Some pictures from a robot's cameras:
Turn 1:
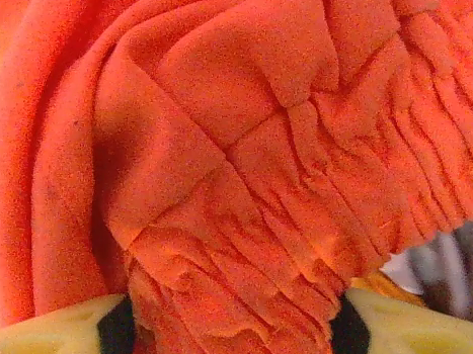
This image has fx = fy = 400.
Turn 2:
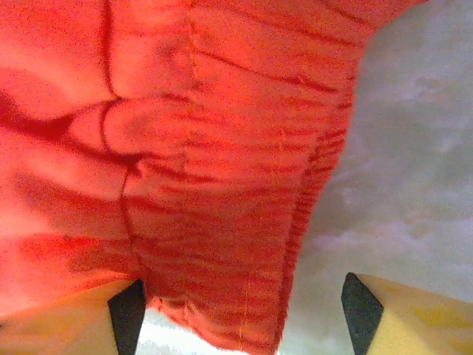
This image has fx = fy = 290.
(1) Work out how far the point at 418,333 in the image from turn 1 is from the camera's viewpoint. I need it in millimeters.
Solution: 74 millimeters
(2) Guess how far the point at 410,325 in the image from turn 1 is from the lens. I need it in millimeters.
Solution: 76 millimeters
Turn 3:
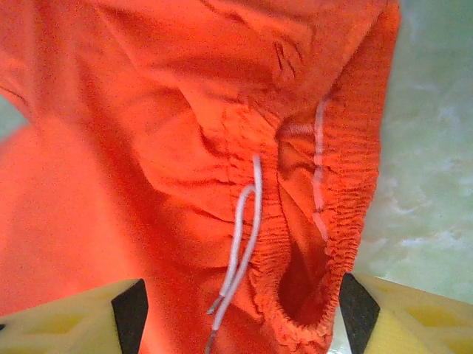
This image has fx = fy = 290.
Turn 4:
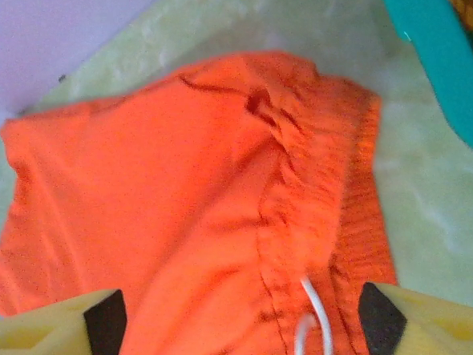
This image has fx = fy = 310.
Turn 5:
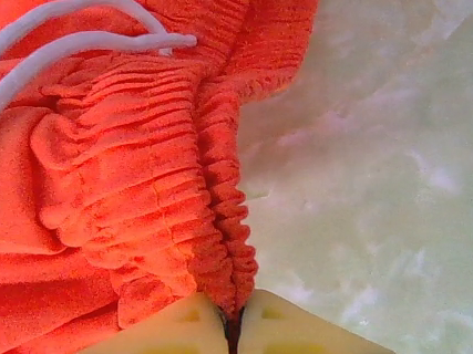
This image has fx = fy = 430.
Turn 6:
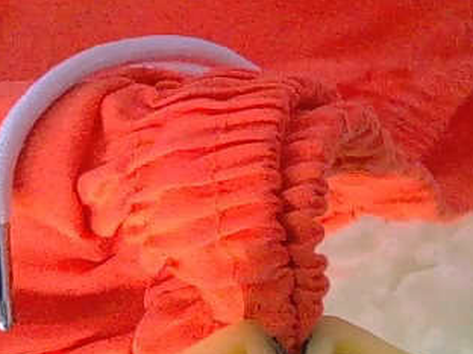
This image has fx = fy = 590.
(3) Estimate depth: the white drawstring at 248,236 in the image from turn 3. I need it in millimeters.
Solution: 248 millimeters
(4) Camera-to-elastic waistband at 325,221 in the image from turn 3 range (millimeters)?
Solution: 226 millimeters
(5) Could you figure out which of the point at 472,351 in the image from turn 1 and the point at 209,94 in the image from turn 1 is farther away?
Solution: The point at 209,94 in the image from turn 1
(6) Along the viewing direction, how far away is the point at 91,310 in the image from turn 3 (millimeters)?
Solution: 70 millimeters
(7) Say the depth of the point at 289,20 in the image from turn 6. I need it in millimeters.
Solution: 351 millimeters
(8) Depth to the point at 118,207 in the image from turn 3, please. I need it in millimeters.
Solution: 273 millimeters
